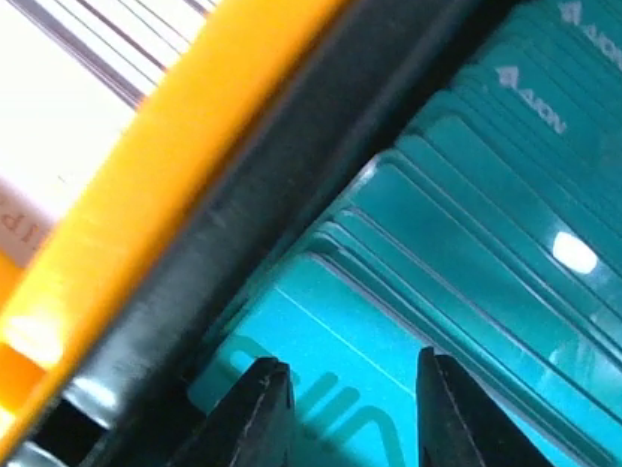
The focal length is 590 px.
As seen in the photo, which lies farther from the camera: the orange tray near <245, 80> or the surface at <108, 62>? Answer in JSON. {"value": "surface at <108, 62>"}
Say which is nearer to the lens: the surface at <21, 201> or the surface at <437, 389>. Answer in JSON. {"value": "surface at <437, 389>"}
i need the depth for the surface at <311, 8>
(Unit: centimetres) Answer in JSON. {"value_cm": 6}
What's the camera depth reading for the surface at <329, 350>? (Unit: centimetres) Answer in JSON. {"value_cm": 13}
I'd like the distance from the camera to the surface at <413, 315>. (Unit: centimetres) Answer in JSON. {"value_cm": 12}
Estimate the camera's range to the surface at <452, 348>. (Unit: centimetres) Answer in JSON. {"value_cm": 12}
